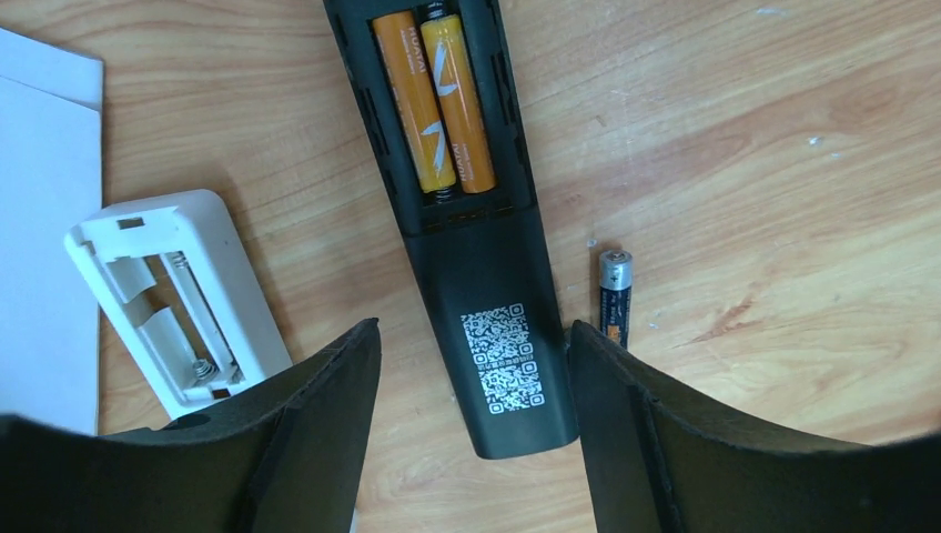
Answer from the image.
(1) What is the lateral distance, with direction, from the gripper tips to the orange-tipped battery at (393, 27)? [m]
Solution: 0.018 m to the left, approximately.
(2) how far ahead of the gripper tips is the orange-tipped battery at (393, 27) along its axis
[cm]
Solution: The orange-tipped battery at (393, 27) is 3.2 cm ahead.
